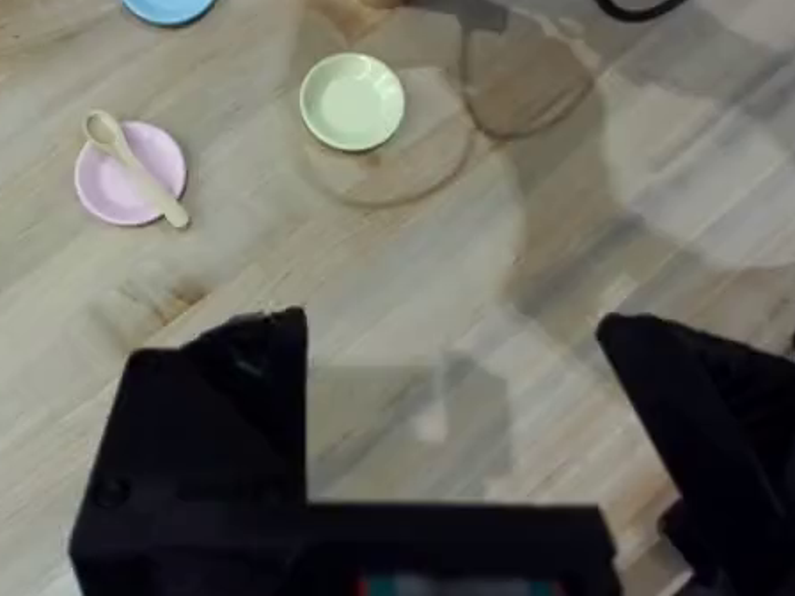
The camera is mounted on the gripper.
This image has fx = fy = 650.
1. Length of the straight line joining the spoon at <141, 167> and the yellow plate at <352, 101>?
167 millimeters
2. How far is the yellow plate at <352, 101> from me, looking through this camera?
495 millimeters
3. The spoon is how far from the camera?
472 millimeters
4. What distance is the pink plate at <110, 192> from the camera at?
471 millimeters
